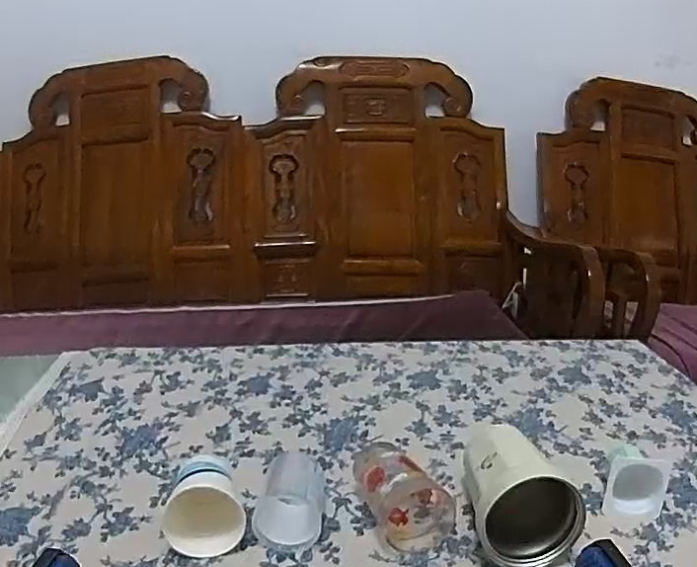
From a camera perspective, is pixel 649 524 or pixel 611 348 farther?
pixel 611 348

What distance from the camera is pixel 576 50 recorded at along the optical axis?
63.34 inches

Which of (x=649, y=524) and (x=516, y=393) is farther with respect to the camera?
(x=516, y=393)

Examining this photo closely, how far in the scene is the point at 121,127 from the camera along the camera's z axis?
1.548 m

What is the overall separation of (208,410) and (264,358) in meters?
0.182

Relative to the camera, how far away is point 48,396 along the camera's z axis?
748 mm

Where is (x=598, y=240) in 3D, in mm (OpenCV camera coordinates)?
(718, -141, 1649)

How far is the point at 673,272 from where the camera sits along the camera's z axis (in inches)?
64.75

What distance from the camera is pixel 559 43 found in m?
1.602

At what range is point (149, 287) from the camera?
1.564m

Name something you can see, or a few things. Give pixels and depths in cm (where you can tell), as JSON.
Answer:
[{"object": "clear plastic cup", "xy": [289, 504]}, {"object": "white paper cup", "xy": [203, 514], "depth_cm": 46.6}, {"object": "cream steel tumbler", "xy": [519, 504]}, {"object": "carved wooden sofa", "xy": [233, 222], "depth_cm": 157.8}, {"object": "small white plastic cup", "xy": [635, 484], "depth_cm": 51.4}]

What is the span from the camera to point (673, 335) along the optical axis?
50.34 inches

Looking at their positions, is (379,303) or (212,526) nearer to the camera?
(212,526)

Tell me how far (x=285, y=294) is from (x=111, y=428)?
0.933m

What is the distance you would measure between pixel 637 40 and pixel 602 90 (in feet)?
0.762

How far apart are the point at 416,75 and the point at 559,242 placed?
656mm

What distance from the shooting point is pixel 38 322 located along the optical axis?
1408 millimetres

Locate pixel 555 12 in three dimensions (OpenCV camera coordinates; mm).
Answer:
(596, -809, 1581)
